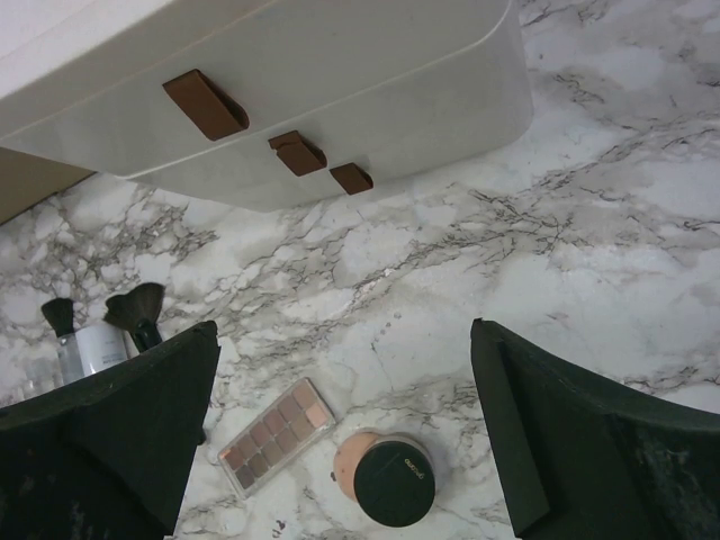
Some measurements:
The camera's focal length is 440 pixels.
Which would the camera see as farther away: the palette at <278, 435> or the spot at <528, 194>?

the palette at <278, 435>

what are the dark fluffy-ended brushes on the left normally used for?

They're normally used to apply makeup powder to the face.

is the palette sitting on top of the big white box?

No, it's on the marbled surface.

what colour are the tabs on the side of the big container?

Brown

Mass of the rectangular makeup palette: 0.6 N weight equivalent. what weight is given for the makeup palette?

0.6 N

